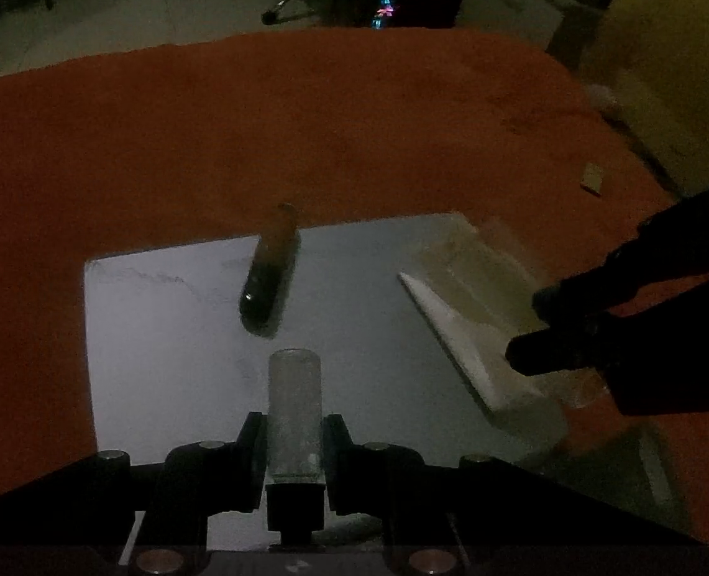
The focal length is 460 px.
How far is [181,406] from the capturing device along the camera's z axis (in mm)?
288

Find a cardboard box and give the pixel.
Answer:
(699, 39)

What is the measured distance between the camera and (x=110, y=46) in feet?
5.40

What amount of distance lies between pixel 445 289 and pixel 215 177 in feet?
0.82

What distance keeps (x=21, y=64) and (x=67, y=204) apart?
6.159 feet

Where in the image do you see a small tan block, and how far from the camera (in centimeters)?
(593, 178), 61.8 centimeters

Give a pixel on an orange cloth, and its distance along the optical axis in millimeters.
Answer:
(53,163), 405 millimeters

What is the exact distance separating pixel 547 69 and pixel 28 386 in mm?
968

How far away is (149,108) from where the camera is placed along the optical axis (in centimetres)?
47.7

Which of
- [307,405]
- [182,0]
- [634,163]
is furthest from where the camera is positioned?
[182,0]

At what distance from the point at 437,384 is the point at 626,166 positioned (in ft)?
1.96

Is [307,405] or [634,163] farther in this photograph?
[634,163]

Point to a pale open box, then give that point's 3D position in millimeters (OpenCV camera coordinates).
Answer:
(475, 307), at (92, 14, 346)

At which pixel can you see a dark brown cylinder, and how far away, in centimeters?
(269,273), 33.6 centimeters

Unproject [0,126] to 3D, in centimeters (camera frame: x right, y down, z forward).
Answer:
(-41.9, -20.7, 41.8)

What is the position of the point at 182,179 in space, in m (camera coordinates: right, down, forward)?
(-0.167, -0.109, 0.428)

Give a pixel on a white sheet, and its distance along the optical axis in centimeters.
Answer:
[165, 343], 30.9 centimeters

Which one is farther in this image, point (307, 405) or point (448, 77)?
point (448, 77)

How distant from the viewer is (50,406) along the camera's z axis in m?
0.28

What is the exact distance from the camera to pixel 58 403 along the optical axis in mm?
286

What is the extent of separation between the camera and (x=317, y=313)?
1.157 ft

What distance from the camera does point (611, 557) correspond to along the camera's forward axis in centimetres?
5.3

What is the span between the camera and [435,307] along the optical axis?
366 mm
